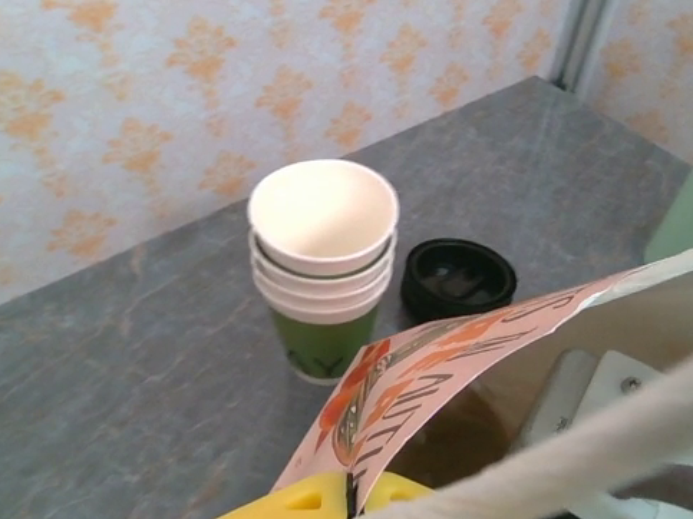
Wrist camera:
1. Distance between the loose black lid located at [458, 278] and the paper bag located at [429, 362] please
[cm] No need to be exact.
approx. 37 cm
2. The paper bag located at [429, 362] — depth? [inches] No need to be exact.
approx. 4 in
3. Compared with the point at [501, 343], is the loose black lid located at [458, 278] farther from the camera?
yes
